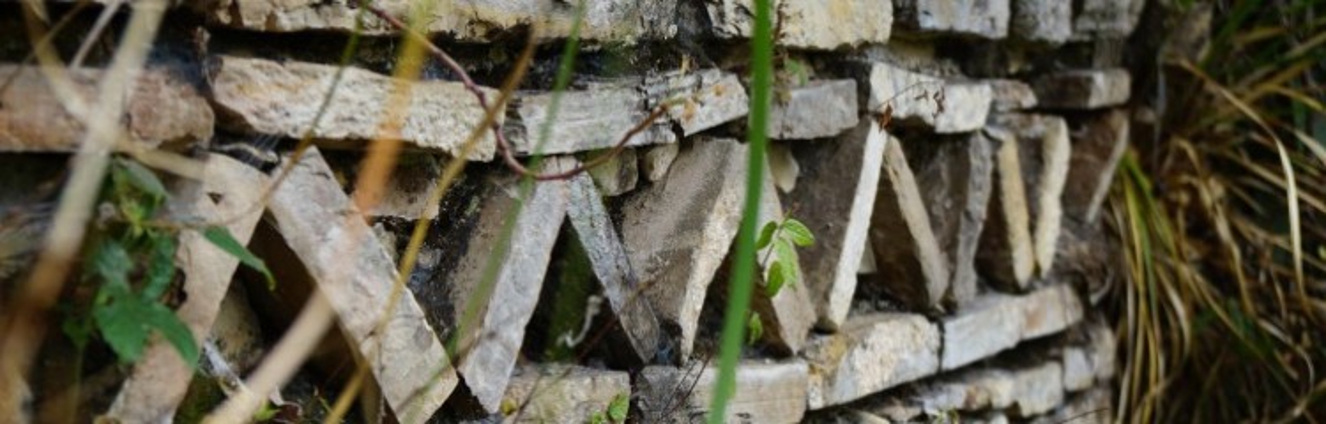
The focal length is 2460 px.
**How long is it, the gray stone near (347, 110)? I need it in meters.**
0.29 meters

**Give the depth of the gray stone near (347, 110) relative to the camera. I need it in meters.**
2.48 meters

